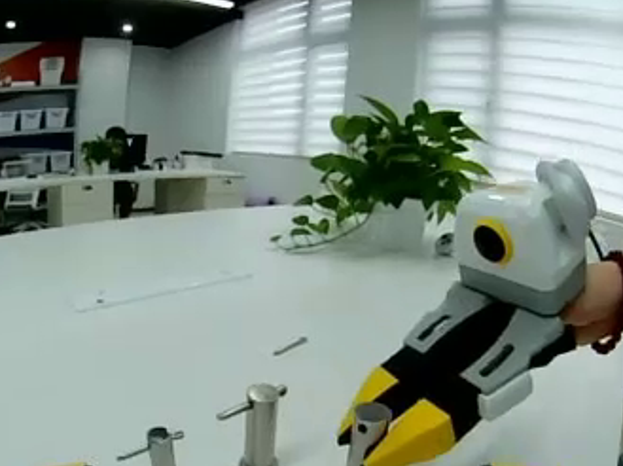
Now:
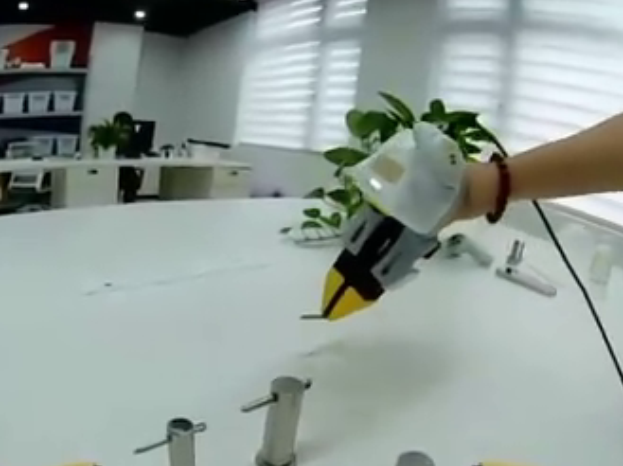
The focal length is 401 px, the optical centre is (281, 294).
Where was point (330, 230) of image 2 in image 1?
[319, 236]
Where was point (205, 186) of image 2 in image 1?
[199, 197]
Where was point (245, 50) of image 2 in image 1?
[232, 59]
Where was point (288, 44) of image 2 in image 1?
[275, 51]
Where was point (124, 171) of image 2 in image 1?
[118, 185]
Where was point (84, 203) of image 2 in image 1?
[79, 220]
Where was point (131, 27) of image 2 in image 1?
[119, 41]
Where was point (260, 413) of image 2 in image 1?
[238, 421]
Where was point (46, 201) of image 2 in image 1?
[43, 218]
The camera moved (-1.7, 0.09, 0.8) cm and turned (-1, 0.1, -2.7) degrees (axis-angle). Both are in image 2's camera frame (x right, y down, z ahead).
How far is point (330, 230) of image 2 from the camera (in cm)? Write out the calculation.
Same point in image 1: (319, 236)
Lens distortion: small
With the camera's turn undone = (319, 236) rotated by (1, -0.1, 2.7) degrees = (321, 231)
Shift in x = 321 - 330 = -9 px, too small to triangulate
Depth by eye ≈ 93.2 cm
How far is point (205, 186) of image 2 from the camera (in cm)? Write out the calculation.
Same point in image 1: (199, 197)
Lens distortion: small
With the camera's turn undone = (199, 197) rotated by (1, -0.1, 2.7) degrees = (203, 186)
Shift in x = 203 - 205 = -2 px, too small to triangulate
Depth by eye ≈ 328.5 cm
